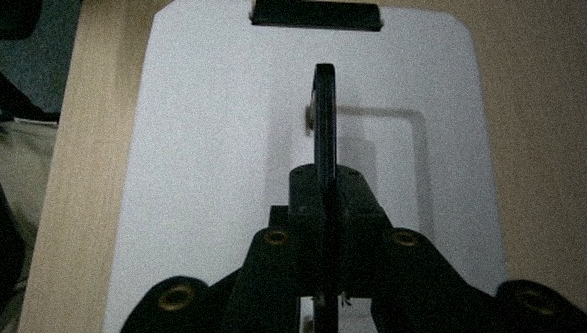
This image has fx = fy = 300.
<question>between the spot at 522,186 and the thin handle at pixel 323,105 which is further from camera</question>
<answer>the spot at 522,186</answer>
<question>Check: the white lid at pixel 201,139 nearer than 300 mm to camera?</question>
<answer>yes</answer>
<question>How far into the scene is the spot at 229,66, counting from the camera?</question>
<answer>159 mm</answer>
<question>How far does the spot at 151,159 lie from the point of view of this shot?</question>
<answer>140 mm</answer>
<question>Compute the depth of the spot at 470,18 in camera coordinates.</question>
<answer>361 mm</answer>
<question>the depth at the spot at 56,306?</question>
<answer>260 mm</answer>
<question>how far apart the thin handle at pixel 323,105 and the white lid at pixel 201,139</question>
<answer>68 mm</answer>
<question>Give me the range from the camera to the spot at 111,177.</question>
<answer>291 mm</answer>
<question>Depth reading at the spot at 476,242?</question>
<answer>146 mm</answer>
